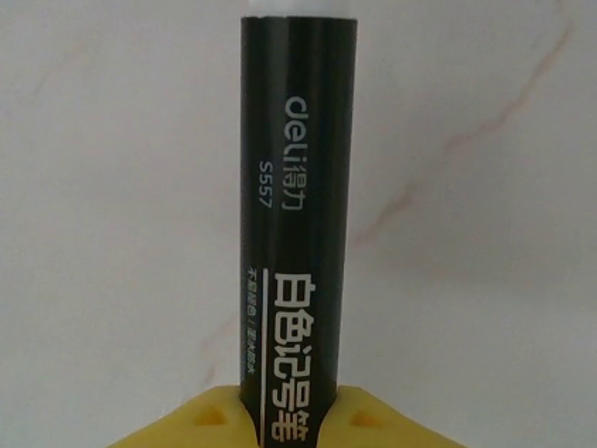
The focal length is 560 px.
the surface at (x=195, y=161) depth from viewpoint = 130 mm.
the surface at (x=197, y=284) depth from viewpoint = 134 mm.
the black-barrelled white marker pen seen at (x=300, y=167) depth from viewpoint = 70 mm.
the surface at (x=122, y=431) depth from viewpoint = 144 mm.
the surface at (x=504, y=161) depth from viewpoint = 114 mm.
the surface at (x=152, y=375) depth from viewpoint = 140 mm.
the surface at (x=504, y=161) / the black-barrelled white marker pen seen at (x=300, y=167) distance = 61 mm.
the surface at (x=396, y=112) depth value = 118 mm.
